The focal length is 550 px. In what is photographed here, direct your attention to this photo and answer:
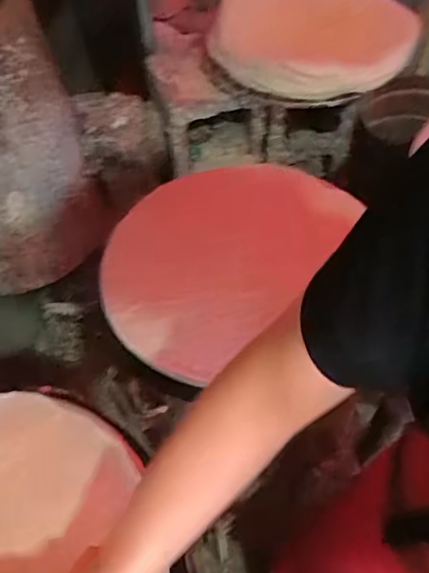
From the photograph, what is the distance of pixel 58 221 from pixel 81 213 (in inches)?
2.33

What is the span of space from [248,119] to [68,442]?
2.614ft

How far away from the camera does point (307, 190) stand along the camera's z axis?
80.9 cm

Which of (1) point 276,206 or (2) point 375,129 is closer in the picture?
(1) point 276,206

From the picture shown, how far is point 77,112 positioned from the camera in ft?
3.54

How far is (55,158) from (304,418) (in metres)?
0.77

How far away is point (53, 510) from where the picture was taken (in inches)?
20.83

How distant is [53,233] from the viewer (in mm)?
1061

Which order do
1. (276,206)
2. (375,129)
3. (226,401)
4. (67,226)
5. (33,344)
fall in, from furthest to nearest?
(33,344) → (375,129) → (67,226) → (276,206) → (226,401)

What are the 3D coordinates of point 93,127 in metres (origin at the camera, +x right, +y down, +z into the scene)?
(-0.234, -0.308, 1.077)

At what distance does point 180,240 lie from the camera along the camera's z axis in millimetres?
779

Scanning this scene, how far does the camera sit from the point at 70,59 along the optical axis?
66.03 inches

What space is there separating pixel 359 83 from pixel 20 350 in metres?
1.08

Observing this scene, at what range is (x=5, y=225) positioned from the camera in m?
0.97

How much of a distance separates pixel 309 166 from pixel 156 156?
0.36 meters

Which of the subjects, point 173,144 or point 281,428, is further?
point 173,144

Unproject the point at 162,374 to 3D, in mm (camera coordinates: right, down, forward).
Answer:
(-60, 102, 637)

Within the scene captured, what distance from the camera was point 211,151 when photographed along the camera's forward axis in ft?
3.84

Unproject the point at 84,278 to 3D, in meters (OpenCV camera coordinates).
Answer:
(-0.290, -0.018, 1.227)

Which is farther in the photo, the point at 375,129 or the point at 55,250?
the point at 375,129

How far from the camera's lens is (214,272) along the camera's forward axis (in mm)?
743

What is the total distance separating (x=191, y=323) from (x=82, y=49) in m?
1.31

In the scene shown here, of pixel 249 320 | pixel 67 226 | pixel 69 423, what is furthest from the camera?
pixel 67 226
